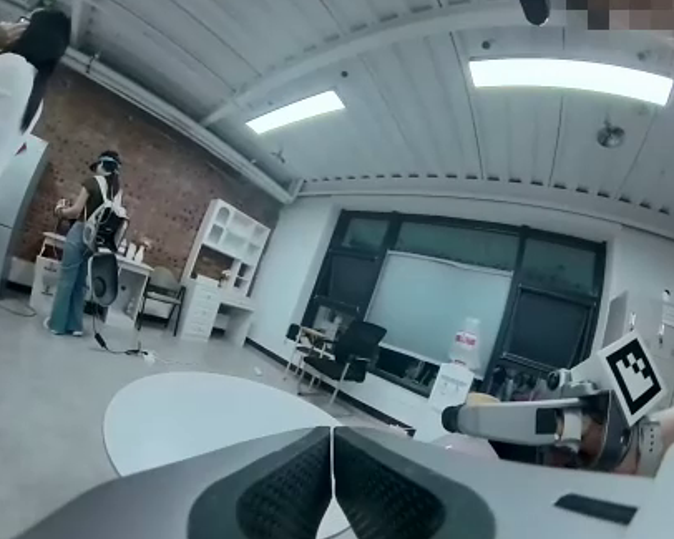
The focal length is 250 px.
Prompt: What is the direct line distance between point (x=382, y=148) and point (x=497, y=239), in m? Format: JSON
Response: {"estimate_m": 1.7}

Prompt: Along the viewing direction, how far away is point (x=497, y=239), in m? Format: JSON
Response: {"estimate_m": 2.8}

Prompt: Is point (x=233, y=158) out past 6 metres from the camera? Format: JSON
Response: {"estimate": false}

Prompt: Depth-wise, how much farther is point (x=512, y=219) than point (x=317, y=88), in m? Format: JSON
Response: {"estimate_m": 0.4}

